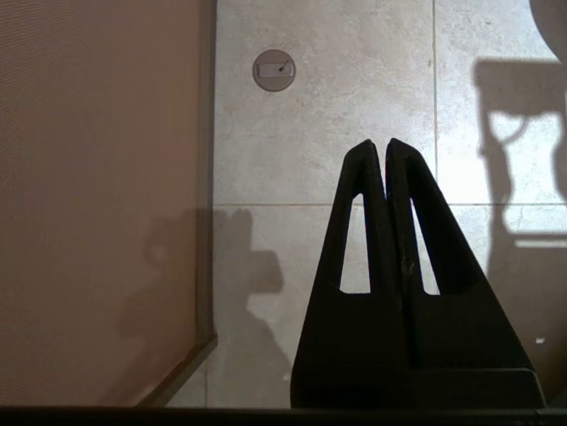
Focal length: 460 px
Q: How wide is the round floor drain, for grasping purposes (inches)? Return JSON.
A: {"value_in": 2.3}
